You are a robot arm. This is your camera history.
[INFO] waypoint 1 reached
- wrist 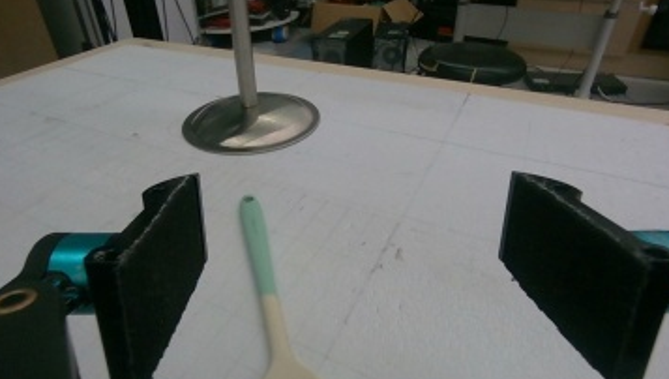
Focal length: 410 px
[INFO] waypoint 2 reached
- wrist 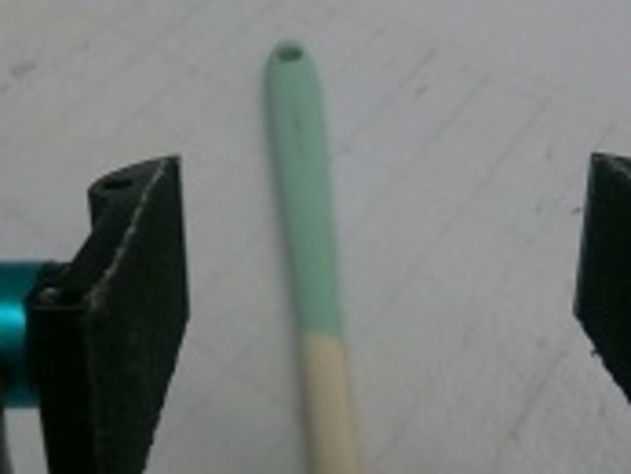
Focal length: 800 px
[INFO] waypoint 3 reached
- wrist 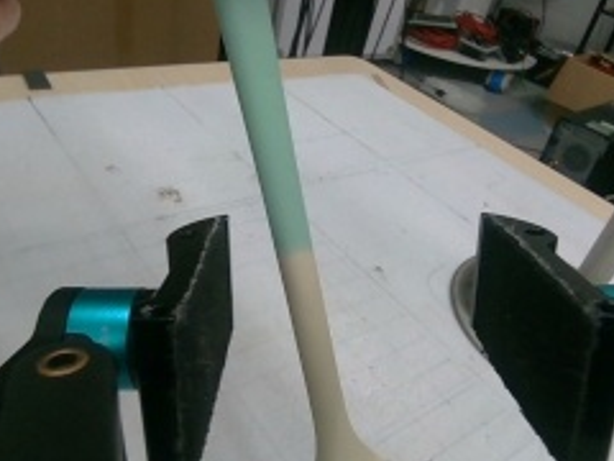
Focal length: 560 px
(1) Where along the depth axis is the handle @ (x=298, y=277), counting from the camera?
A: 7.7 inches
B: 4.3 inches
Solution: B
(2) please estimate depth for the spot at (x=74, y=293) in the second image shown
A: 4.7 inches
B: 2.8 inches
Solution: B
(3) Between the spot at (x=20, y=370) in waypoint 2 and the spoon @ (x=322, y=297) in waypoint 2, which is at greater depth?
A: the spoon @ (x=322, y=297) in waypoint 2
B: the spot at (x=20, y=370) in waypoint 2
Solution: A
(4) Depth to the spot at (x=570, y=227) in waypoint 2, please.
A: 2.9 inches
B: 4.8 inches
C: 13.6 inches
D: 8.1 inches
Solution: D
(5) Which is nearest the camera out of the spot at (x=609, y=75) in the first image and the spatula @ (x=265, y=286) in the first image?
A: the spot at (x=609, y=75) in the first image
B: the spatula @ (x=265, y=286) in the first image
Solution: B
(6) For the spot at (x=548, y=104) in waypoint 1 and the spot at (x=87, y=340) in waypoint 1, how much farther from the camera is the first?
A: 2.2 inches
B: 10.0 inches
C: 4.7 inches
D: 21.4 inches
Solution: B
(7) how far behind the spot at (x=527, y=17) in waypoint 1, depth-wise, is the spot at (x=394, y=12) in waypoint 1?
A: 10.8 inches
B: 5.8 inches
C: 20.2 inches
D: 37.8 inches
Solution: C
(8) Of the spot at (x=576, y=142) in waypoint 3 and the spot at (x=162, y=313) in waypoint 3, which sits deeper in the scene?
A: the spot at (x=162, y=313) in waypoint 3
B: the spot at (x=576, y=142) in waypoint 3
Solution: B
